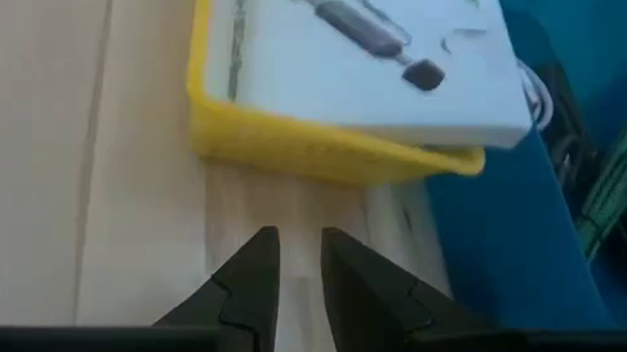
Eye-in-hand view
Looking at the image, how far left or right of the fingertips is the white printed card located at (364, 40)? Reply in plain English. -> In the left-right direction, the white printed card located at (364, 40) is displaced from the claw by 0.030 m to the right.
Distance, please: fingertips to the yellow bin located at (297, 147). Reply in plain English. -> From the fingertips, the distance to the yellow bin located at (297, 147) comes to 0.055 m.
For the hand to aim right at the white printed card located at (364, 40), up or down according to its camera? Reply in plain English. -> In this camera frame, the fingers aim at the white printed card located at (364, 40) once they move up.
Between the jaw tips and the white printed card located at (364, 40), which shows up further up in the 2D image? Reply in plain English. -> The white printed card located at (364, 40) is further up in the 2D image.
